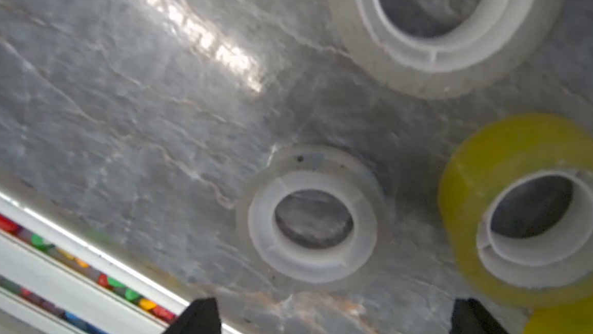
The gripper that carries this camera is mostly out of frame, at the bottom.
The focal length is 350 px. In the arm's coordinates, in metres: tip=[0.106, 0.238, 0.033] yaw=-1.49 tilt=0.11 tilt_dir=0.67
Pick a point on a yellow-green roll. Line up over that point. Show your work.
Yellow-green roll: pixel (545, 209)
Spot straight below the gripper: (336, 269)
Gap right in the image ≈ 0.065 m
Gap up in the image ≈ 0.020 m
Image right, in the arm's axes = (cos(yaw), sin(yaw)) = (cos(-1.49), sin(-1.49)) = (0.081, -0.997)
Image up, in the arm's axes = (-sin(yaw), cos(yaw)) = (0.997, 0.081)
Move = gap right × image right + gap up × image up = 0.065 × (0.081, -0.997) + 0.020 × (0.997, 0.081) = (0.025, -0.063) m
Goal = tip + move = (0.106, 0.238) + (0.025, -0.063) = (0.131, 0.175) m
Length of the move = √(0.025² + (-0.063)²) = 0.068 m
Lined up to begin with (within 0.02 m)? 0.068 ≥ 0.02, so no
